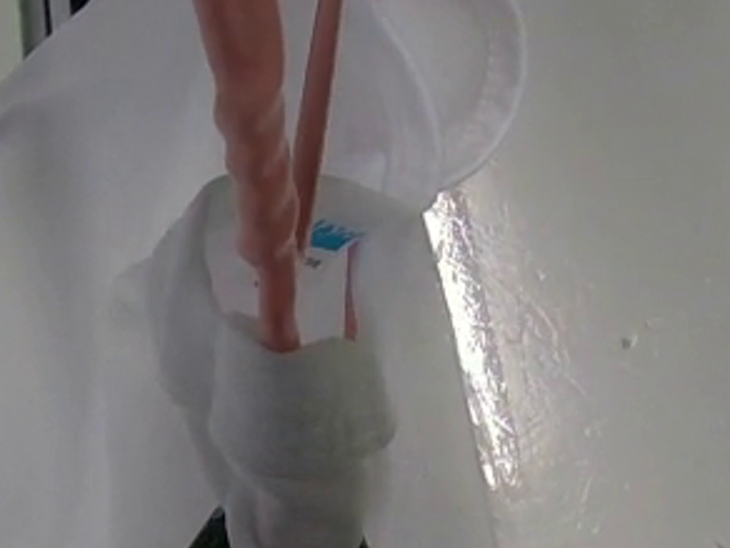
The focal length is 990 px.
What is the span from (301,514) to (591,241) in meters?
0.35

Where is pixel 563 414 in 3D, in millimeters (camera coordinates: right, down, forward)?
(80, 57, 396)

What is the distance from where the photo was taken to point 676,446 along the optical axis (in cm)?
39.7

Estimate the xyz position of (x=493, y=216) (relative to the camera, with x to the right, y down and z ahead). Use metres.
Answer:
(0.055, -0.024, 0.432)

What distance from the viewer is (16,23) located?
1.445 feet

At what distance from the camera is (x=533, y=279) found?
0.42 meters

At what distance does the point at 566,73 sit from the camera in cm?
47.2

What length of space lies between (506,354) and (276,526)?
30.6 cm

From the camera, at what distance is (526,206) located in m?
0.44

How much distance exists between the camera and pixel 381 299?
15.96 inches

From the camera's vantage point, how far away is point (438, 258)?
1.376 feet

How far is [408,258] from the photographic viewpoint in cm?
41.6

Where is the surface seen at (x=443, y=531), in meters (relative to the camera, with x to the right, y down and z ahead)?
(0.030, 0.098, 0.365)

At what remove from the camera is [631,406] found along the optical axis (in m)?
0.40

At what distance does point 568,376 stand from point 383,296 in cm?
8.3
